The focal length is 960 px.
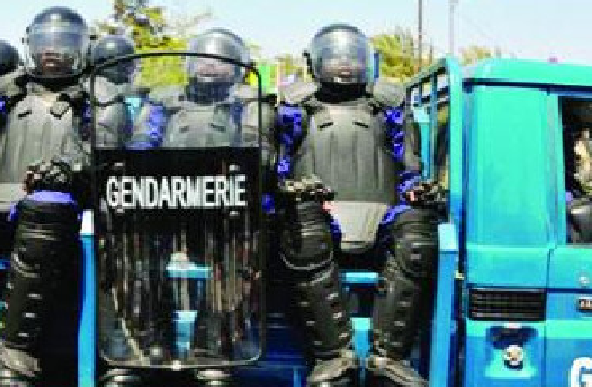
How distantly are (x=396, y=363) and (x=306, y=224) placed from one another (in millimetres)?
642

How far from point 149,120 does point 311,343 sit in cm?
107

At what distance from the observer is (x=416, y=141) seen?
14.7 ft

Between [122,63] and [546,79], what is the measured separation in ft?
5.69

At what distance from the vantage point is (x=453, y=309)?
384 cm

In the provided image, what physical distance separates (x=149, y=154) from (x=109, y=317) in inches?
25.7

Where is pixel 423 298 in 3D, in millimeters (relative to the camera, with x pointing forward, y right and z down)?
(3746, 494, 407)

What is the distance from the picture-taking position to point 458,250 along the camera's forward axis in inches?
151

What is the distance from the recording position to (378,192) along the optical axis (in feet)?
14.0

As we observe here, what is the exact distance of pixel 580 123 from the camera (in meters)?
4.17

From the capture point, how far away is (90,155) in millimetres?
3709

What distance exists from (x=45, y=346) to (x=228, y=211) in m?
1.00

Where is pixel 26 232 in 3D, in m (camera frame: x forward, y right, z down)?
(3.68, -1.02, 0.15)

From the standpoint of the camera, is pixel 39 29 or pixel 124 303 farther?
pixel 39 29

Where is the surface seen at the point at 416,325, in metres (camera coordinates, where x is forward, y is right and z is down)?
(3.75, 0.47, 0.51)

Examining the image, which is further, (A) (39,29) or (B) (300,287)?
(A) (39,29)

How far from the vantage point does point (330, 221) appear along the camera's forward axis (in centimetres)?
386

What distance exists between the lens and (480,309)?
3792 mm

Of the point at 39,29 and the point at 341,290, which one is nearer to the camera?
the point at 341,290

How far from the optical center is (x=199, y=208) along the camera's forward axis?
3650 mm

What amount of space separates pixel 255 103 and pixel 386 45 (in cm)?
2839
